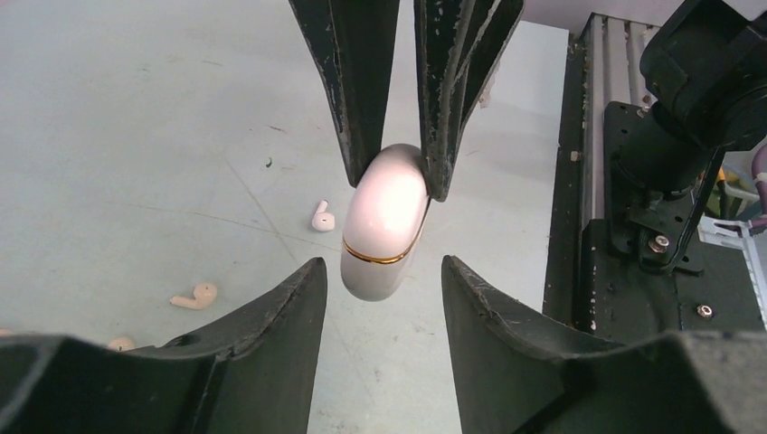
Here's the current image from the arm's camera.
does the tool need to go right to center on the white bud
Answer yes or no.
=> no
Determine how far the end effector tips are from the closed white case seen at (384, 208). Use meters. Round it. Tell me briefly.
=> roughly 0.04 m
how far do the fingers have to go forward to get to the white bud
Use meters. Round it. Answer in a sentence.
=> It's 0.12 m.
